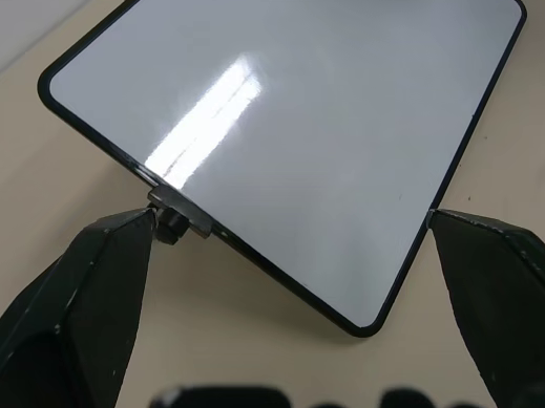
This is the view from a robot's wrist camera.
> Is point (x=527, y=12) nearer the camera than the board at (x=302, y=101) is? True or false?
false
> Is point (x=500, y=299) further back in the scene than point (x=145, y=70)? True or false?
false
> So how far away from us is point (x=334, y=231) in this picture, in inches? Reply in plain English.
It's about 8.2 inches away.
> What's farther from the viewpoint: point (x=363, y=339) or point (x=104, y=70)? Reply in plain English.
The farther one is point (x=363, y=339).
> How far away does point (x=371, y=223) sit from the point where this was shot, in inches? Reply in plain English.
About 8.5 inches from the camera.
